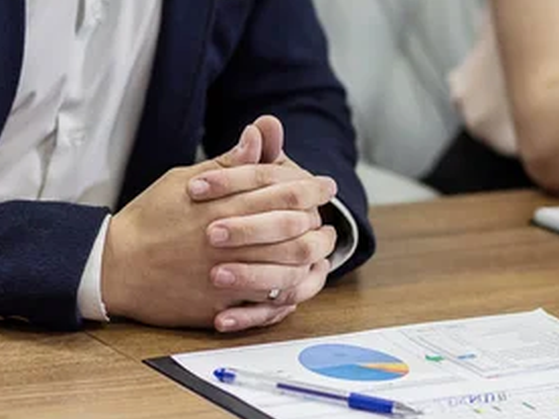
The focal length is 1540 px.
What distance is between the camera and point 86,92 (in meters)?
1.47

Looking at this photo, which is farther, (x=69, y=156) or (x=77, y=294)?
(x=69, y=156)

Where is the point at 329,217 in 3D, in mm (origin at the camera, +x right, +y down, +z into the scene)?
(43, 7, 1358)

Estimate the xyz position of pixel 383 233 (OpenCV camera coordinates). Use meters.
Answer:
(0.10, 0.02, 1.53)

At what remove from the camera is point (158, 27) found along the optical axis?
1.48 m

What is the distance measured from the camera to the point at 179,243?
3.86 feet

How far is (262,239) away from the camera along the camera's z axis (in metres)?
1.18

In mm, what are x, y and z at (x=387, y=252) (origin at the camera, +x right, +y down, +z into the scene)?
(101, 40, 1455)

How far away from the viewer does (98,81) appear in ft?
4.84

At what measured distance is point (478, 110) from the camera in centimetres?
199

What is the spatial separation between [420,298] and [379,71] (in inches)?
41.7

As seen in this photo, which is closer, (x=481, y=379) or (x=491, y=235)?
(x=481, y=379)

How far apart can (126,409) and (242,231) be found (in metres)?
0.21

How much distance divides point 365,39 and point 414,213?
744mm

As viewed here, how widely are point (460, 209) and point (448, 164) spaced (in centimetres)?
47

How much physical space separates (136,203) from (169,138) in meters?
0.33

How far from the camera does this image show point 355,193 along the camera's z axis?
1.41 m

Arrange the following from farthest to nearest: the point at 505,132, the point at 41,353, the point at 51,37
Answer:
the point at 505,132 > the point at 51,37 > the point at 41,353

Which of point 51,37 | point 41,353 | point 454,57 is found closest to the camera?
point 41,353

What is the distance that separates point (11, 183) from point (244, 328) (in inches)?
14.6

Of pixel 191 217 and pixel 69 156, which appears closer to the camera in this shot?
pixel 191 217

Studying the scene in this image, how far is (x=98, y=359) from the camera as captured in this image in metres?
1.10

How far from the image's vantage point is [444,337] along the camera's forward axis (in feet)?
3.92
